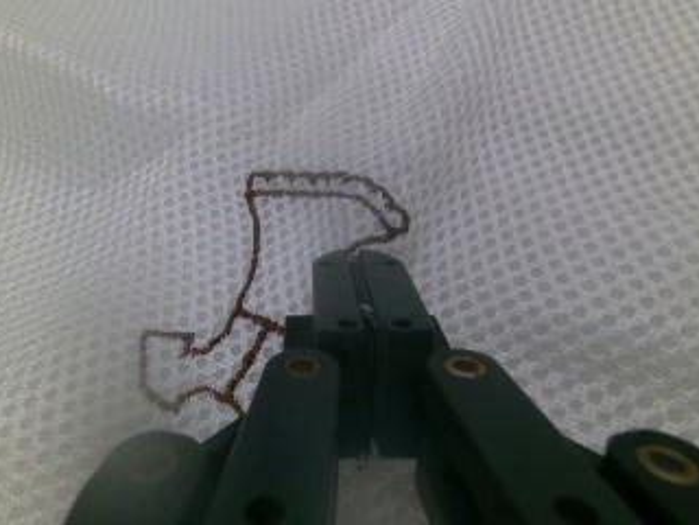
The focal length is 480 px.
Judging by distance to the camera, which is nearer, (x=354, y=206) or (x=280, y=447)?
(x=280, y=447)

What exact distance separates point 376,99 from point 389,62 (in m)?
0.02

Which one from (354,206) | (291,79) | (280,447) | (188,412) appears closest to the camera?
(280,447)

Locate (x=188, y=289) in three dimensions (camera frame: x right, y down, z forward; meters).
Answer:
(-0.037, 0.006, 0.107)

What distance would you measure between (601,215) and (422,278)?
39 mm

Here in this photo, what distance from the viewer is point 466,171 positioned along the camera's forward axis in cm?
11.7

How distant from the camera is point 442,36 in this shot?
0.15 m

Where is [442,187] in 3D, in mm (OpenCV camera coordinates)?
(22, -18, 116)

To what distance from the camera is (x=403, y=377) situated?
0.250 ft

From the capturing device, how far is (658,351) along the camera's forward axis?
0.09 metres

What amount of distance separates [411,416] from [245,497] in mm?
36

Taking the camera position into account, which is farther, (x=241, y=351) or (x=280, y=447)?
(x=241, y=351)

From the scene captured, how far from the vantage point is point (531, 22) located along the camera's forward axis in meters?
0.15

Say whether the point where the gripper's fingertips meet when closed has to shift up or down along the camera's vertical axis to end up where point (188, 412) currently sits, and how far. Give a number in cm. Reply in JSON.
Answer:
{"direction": "down", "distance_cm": 2.3}

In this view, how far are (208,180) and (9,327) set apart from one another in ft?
0.20

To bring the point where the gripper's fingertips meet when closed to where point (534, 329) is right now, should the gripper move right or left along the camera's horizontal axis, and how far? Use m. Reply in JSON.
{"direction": "right", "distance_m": 0.035}

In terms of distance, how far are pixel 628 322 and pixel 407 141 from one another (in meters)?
0.07

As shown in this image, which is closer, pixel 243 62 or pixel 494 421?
pixel 494 421

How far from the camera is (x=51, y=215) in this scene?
0.14m

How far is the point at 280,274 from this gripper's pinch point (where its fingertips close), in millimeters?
17

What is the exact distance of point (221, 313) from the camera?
0.333ft

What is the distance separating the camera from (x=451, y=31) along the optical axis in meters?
0.15

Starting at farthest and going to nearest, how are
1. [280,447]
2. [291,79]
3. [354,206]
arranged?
[291,79] > [354,206] > [280,447]

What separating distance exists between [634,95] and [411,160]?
0.06 m

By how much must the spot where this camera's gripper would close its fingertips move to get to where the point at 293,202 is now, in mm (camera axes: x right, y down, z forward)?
(-14, -22, 8)

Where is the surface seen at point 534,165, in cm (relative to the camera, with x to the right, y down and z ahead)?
(4.2, -2.2, 11.3)

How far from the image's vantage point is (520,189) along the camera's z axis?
0.11 m
